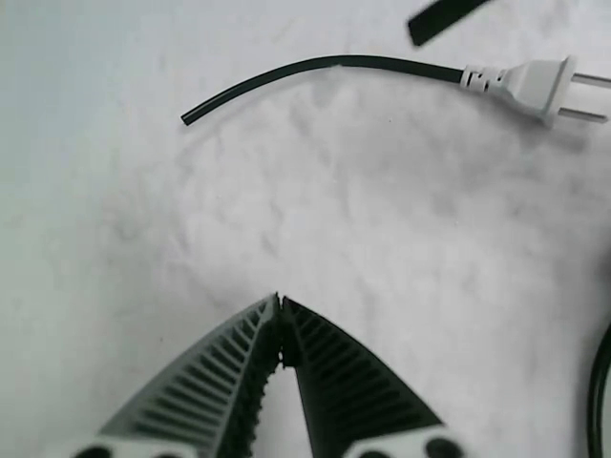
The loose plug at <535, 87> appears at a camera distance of 144 mm.
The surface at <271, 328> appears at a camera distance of 116 mm.
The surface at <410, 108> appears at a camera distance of 155 mm.
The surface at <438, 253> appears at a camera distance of 145 mm.
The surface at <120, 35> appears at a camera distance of 190 mm.
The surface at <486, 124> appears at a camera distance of 148 mm.
